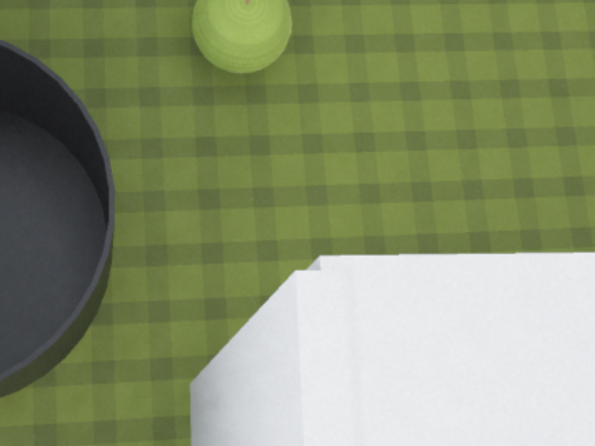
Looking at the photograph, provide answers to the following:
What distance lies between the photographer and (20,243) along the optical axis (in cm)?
61.2

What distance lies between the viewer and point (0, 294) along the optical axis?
0.603 meters

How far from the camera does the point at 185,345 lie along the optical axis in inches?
24.40

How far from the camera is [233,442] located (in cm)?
36.8

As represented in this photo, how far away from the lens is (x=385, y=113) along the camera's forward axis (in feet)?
2.222

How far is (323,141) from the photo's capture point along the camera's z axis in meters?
0.665

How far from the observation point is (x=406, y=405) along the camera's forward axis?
231 mm

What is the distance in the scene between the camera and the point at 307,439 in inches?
8.84

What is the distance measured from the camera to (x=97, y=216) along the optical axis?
0.624 meters
